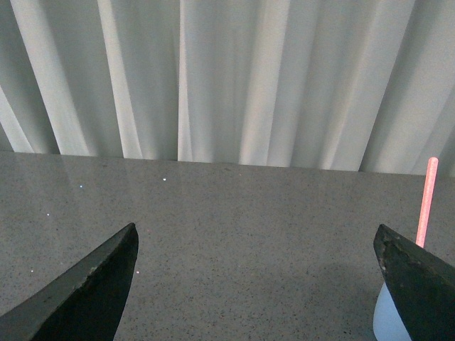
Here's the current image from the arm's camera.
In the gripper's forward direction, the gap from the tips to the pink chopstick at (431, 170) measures 19.2 cm.
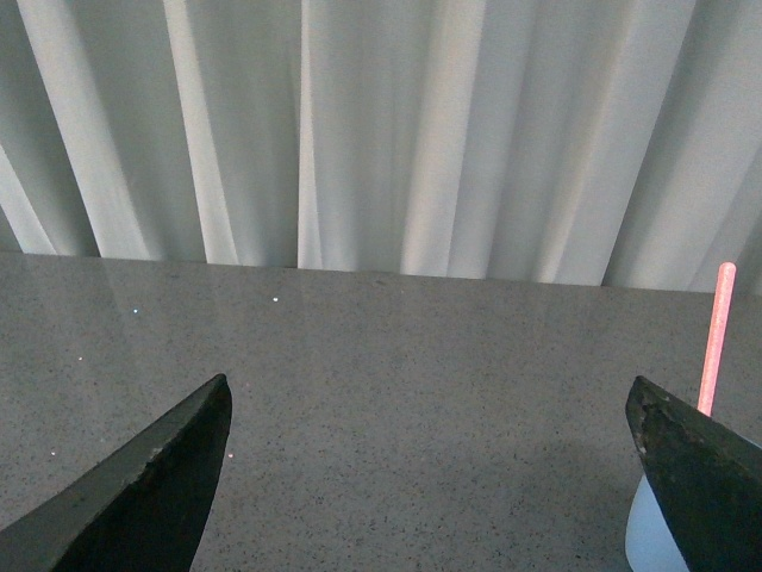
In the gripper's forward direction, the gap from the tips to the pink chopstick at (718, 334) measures 14.4 cm.
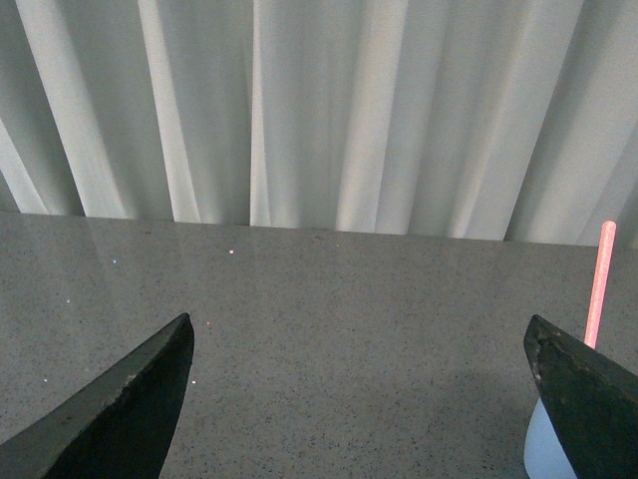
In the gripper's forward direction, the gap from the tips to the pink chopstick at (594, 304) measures 16.0 cm.
